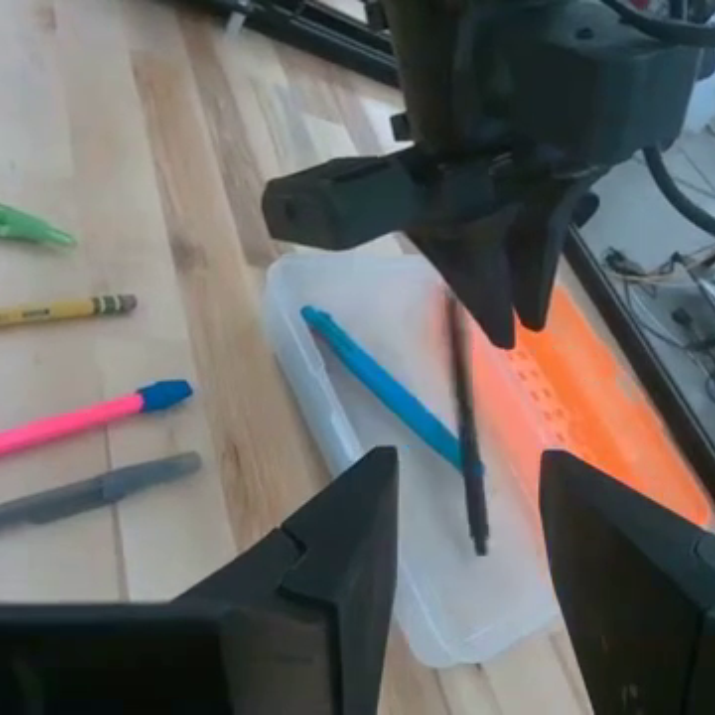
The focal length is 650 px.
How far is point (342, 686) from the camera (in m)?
0.062
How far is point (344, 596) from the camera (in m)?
0.061
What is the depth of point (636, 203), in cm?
383.0
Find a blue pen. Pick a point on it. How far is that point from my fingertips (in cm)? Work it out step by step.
Where the fingertips would meet: at (473, 472), depth: about 10.9 cm
Blue pen: at (358, 360), depth: about 35.4 cm
Ahead = object depth - fingertip depth = 35.4 - 10.9 = 24.5 cm
Right of the fingertips: about -3.9 cm
Down from the fingertips: about -1.9 cm
Distance = sqrt(ahead^2 + right^2 + down^2) = sqrt(24.5^2 + (-3.9)^2 + (-1.9)^2) = 24.9 cm
